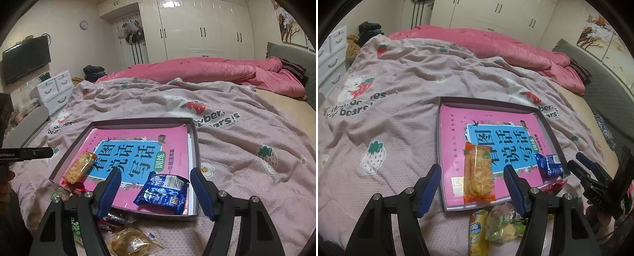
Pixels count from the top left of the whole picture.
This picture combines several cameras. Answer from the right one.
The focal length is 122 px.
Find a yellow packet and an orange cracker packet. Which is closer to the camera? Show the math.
Yellow packet: at (478, 234), depth ≈ 13.0 cm
Orange cracker packet: at (478, 173), depth ≈ 18.2 cm
Compare the depths: 13.0 < 18.2
Closer: yellow packet
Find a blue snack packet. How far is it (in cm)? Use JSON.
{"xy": [549, 165], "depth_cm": 23.0}
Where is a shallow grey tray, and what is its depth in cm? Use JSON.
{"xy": [549, 130], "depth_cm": 31.0}
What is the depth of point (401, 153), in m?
0.192
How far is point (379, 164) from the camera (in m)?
0.163
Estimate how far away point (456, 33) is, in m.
0.520
